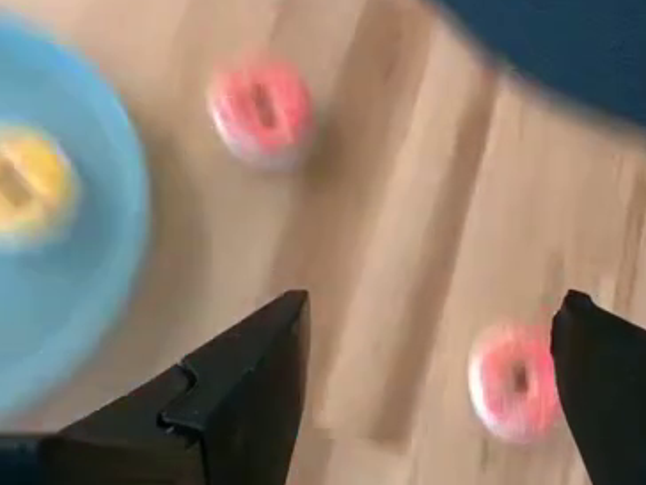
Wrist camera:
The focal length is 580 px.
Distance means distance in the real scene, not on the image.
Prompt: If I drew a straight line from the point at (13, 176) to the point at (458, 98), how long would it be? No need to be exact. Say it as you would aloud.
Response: Two hundred twenty millimetres

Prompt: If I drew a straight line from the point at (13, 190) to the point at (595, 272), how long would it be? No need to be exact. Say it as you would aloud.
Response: Two hundred eighty-one millimetres

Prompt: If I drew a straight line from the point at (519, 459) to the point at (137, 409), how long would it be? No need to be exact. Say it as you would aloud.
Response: Two hundred forty-eight millimetres

